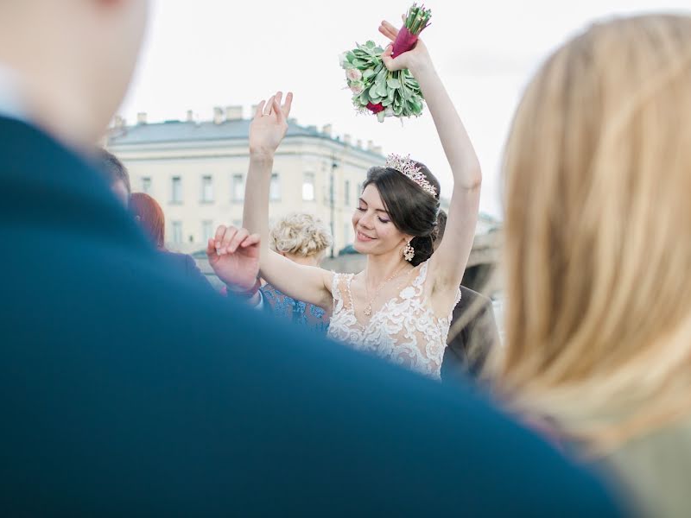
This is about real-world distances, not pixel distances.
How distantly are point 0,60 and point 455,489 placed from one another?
1.00ft

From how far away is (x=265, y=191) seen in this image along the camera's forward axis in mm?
3436

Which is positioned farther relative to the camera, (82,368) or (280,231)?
(280,231)

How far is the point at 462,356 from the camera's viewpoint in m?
4.28

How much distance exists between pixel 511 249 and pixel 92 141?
24.4 inches

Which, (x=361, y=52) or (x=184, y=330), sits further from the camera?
(x=361, y=52)

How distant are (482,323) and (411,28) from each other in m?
1.74

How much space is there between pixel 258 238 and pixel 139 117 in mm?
53110

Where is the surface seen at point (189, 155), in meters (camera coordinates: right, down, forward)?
(-9.95, -6.59, 51.65)

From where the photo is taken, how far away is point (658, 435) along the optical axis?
79cm

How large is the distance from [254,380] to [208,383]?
0.02m

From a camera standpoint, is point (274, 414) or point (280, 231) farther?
point (280, 231)

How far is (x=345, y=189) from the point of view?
52696 millimetres

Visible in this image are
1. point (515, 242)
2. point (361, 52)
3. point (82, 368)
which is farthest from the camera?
point (361, 52)

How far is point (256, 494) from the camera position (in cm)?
36

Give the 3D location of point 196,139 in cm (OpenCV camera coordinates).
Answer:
(-954, -766, 5183)

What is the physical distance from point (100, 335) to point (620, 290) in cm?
65

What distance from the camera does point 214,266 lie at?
3009 mm

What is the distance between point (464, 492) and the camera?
0.37m

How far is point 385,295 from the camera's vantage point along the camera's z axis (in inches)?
159

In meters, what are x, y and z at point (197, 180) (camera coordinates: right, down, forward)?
(-9.48, -5.06, 51.83)

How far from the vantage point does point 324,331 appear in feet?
15.1

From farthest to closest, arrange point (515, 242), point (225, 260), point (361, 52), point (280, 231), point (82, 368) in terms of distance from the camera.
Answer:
point (280, 231) → point (361, 52) → point (225, 260) → point (515, 242) → point (82, 368)
